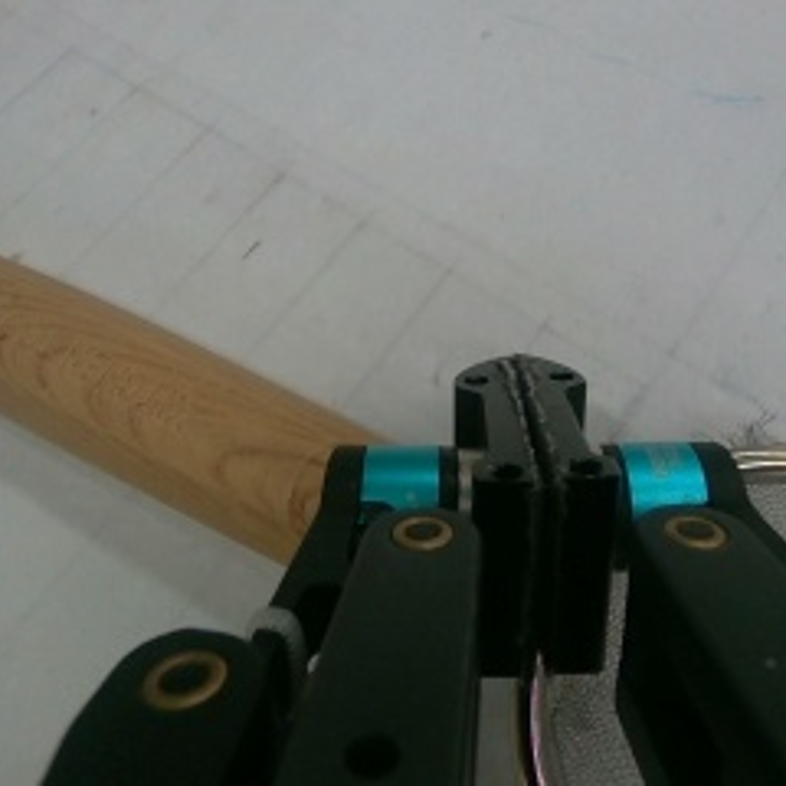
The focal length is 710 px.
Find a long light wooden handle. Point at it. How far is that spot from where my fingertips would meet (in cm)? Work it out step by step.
Where the fingertips would meet: at (494, 433), depth ≈ 11.2 cm
Long light wooden handle: at (76, 384), depth ≈ 11.1 cm
Forward = object depth − fingertip depth = 11.1 − 11.2 = -0.1 cm
Right of the fingertips ≈ -6.5 cm
Down from the fingertips ≈ -0.8 cm
Distance = √(forward² + right² + down²) = √((-0.1)² + (-6.5)² + (-0.8)²) = 6.5 cm
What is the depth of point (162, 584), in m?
0.110
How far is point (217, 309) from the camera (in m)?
0.127
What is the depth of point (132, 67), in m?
0.149
